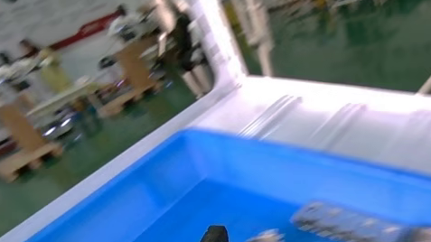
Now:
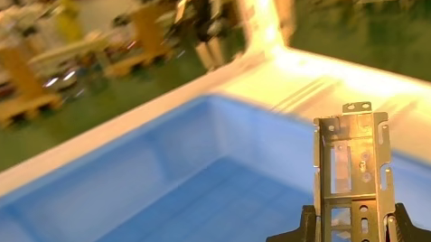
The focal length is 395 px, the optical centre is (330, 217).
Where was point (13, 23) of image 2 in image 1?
[5, 80]
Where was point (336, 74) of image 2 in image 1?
[296, 92]
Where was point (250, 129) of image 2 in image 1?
[222, 153]
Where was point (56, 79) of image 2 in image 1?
[54, 128]
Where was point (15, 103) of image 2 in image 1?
[19, 156]
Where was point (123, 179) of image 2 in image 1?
[124, 210]
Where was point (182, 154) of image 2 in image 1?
[169, 183]
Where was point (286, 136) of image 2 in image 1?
[250, 155]
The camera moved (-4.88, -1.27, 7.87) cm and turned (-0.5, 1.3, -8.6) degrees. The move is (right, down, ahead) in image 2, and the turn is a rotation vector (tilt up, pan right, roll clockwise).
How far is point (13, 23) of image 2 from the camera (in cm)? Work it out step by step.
In image 1: (5, 80)
Lens distortion: too large to triangulate
Depth ≈ 322.1 cm
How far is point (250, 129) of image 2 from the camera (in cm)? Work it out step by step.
In image 1: (222, 153)
Lens distortion: small
Corrected for the turn = (222, 153) rotated by (0.5, -1.3, 8.6) degrees = (223, 133)
Disparity in x = 223 − 250 = -27 px
Pixels from centre = 223 − 330 = -107 px
Depth = (focal length × move right − pixels from centre × move ahead) / disparity = (395 × (-4.88) − (-107) × 7.87) / (-27) = (-1927.6 − (-842.09)) / (-27) = -1085.51 / (-27) = 40.2 cm
